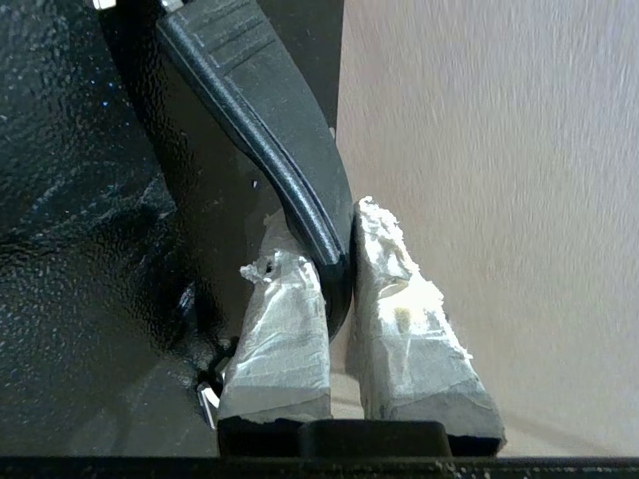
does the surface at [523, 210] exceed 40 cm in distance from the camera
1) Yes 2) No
2

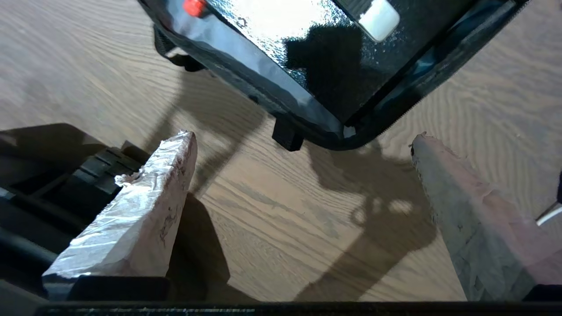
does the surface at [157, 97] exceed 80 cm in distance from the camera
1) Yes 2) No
2

